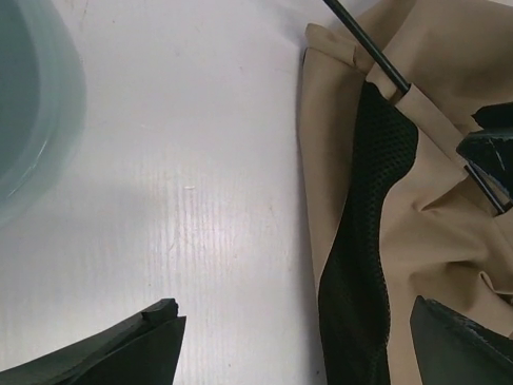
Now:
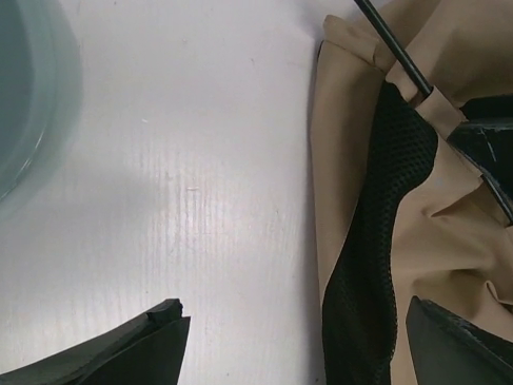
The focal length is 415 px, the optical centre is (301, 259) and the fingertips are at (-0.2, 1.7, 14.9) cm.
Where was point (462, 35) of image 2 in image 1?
[437, 35]
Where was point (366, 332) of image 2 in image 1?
[360, 321]
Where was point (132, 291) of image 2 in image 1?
[136, 285]
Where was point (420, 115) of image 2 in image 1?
[400, 111]
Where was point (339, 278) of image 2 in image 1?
[333, 270]
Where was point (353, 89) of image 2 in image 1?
[337, 91]
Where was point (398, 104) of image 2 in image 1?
[378, 102]
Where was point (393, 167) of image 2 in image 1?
[376, 160]
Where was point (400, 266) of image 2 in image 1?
[395, 259]
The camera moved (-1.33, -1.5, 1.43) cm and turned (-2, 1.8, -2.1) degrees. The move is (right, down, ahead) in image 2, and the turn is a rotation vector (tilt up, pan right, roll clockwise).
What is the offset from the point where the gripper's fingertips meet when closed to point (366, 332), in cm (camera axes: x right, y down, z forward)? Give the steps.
Same point in image 1: (360, 321)
Lens distortion: small
Without the rotation = (360, 321) rotated by (2, -1.8, 2.1) degrees = (344, 308)
Disparity in y = 308 − 332 = -24 px
Pixels from centre = 308 − 259 = 49 px
Depth = (focal length × move down − pixels from centre × move ahead) ÷ disparity = (415 × (-1.5) − 49 × 1.43) ÷ (-24) = (-622.5 − 70.07) ÷ (-24) = -692.57 ÷ (-24) = 28.9 cm
Right of the camera = (x − centre x) × depth ÷ focal length = (366 − 301) × 28.9 ÷ 415 = 4.5 cm
Down from the camera = (y − centre y) × depth ÷ focal length = (332 − 259) × 28.9 ÷ 415 = 5.1 cm
Offset = (right, down, depth) − fingertips = (4.5, 5.1, 28.9) − (-0.2, 1.7, 14.9) = (4.7, 3.4, 14.0) cm
Would closing now pinch that exact spot? no
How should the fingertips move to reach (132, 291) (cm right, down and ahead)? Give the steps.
Same point in image 1: (136, 285)
Lens distortion: small
Without the rotation = (136, 285) rotated by (2, -1.8, 2.1) degrees = (120, 264)
Disparity in y = 264 − 291 = -27 px
Pixels from centre = 264 − 259 = 5 px
Depth = (focal length × move down − pixels from centre × move ahead) ÷ disparity = (415 × (-1.5) − 5 × 1.43) ÷ (-27) = (-622.5 − 7.15) ÷ (-27) = -629.65 ÷ (-27) = 23.3 cm
Right of the camera = (x − centre x) × depth ÷ focal length = (132 − 301) × 23.3 ÷ 415 = -9.5 cm
Down from the camera = (y − centre y) × depth ÷ focal length = (291 − 259) × 23.3 ÷ 415 = 1.8 cm
Offset = (right, down, depth) − fingertips = (-9.5, 1.8, 23.3) − (-0.2, 1.7, 14.9) = (-9.3, 0.1, 8.4) cm
Would closing now pinch that exact spot? no
